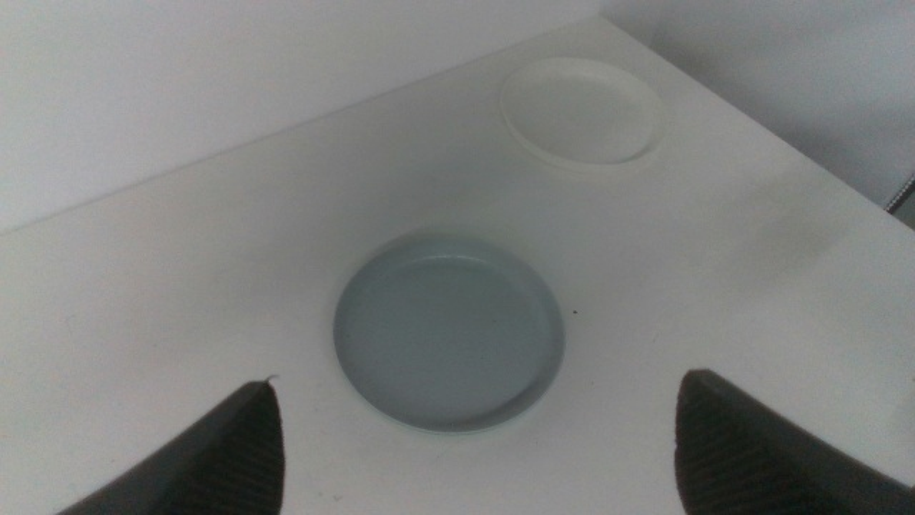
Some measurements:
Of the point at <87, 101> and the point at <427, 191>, the point at <427, 191> is lower.
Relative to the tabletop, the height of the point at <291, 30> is 4.2 inches.
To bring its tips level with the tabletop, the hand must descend 13.6 inches.
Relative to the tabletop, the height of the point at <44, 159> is 2.3 inches.
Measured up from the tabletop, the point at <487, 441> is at 0.0 inches.
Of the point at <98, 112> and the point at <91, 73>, the point at <98, 112> is lower.
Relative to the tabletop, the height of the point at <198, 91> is 3.0 inches.
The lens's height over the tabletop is 17.9 inches.
